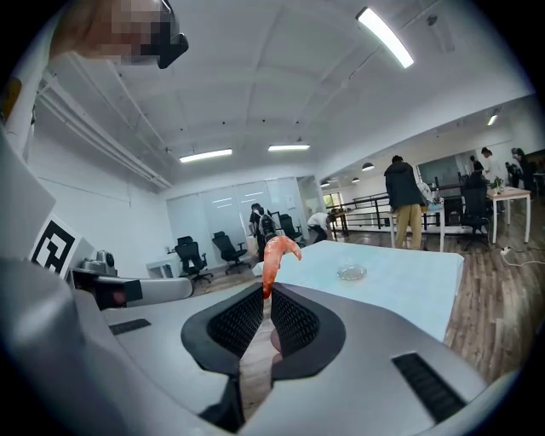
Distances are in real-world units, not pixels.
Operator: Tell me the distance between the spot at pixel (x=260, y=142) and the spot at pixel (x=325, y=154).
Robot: about 2.2 meters
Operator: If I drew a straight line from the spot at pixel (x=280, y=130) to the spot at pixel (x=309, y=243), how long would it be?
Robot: about 3.5 meters
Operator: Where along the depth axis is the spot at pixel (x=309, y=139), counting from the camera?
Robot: about 4.0 meters
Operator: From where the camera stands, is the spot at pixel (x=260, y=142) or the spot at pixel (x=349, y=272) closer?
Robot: the spot at pixel (x=349, y=272)
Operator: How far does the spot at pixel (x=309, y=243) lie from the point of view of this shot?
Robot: about 3.8 meters
